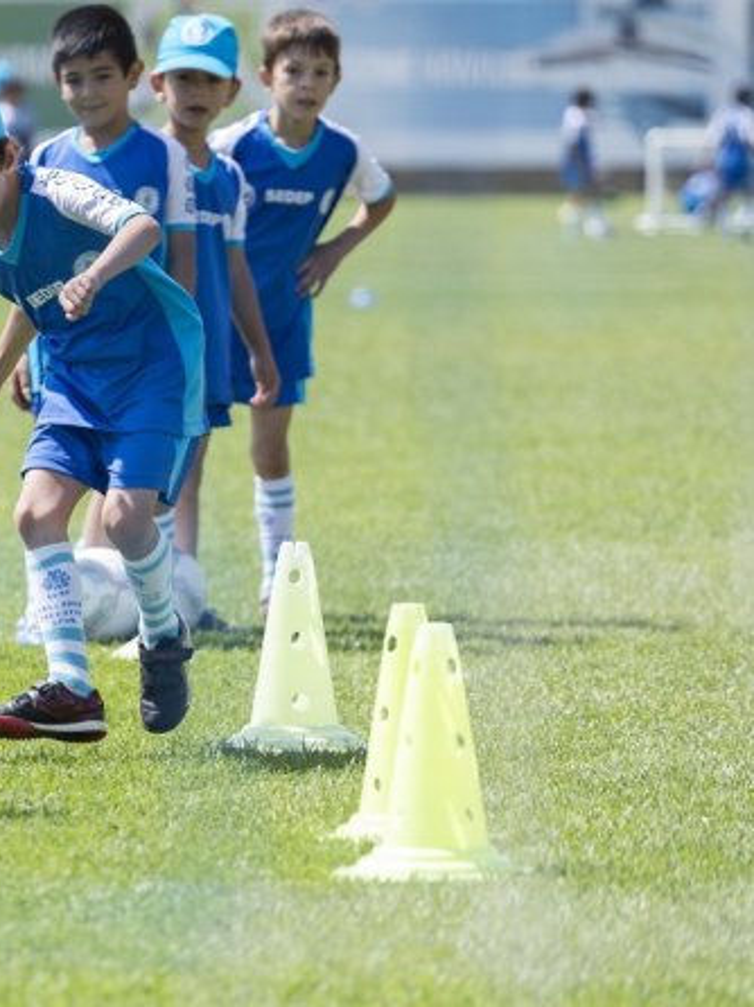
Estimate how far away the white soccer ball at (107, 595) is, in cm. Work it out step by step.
Edges: (101, 547), (114, 642)
Physical size ~ 29.7 cm
Apparent size = sqrt((114 - 101)**2 + (642 - 547)**2) = 96 px
Focal length ~ 5760 px
Distance = focal length * physical size / apparent size = 5760 * 29.7 / 96 = 1782.0 cm
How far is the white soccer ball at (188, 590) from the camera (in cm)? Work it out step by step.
Edges: (186, 554), (192, 628)
Physical size ~ 23.8 cm
Apparent size = sqrt((192 - 186)**2 + (628 - 554)**2) = 74 px
Distance = focal length * physical size / apparent size = 5760 * 23.8 / 74 = 1852.5 cm
